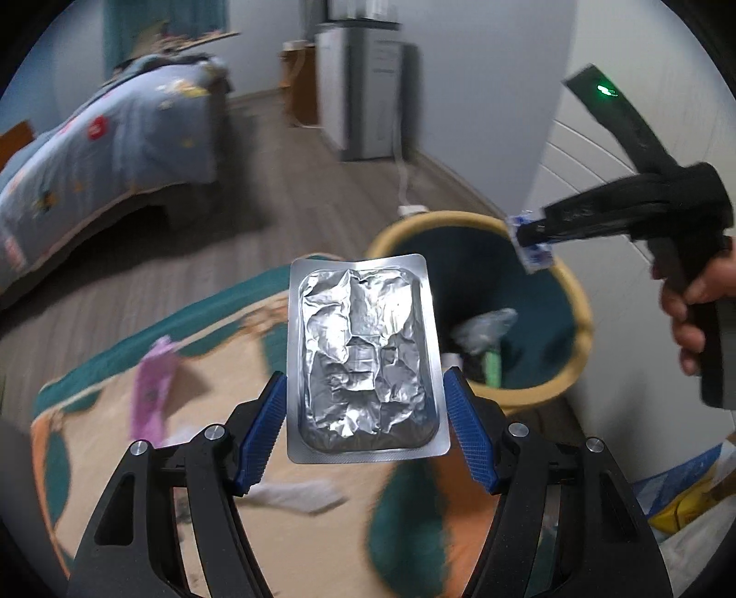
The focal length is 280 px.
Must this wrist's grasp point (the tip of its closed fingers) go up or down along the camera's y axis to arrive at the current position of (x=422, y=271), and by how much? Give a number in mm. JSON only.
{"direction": "up", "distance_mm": 51}

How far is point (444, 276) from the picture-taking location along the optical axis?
398mm

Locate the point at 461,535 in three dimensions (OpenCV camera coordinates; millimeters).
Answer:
(68, 169, 147)

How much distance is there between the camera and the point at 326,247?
2.299ft

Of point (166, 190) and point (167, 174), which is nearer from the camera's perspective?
point (167, 174)

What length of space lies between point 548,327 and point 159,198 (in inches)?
37.33

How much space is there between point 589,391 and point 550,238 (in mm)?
408

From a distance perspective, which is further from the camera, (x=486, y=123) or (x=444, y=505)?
(x=486, y=123)

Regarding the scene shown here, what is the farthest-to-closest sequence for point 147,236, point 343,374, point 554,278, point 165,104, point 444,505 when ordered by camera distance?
point 147,236 → point 165,104 → point 554,278 → point 444,505 → point 343,374

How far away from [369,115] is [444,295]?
869 millimetres

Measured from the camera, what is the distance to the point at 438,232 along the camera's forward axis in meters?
0.35

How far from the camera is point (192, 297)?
0.59 metres

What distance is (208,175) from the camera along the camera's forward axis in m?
0.62

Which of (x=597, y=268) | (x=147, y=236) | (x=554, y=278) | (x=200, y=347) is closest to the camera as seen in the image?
(x=200, y=347)

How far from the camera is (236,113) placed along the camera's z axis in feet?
6.00

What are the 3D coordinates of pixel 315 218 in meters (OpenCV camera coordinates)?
(-0.152, -0.244, 0.780)

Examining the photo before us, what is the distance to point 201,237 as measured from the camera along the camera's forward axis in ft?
2.38

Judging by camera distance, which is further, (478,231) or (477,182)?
(477,182)

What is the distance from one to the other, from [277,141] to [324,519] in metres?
1.53

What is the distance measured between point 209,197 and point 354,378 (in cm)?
89.6

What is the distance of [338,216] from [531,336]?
0.61m

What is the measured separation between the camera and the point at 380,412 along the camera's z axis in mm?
106

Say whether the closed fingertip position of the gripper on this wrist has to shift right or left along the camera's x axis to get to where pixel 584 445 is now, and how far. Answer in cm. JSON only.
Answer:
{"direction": "right", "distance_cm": 6.4}

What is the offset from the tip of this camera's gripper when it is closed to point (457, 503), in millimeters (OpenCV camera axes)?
(66, 113, 33)

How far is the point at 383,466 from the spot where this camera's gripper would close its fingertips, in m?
0.10

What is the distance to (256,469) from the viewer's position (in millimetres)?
68

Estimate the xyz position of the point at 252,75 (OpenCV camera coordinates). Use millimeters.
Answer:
(-1235, -2426, 2092)
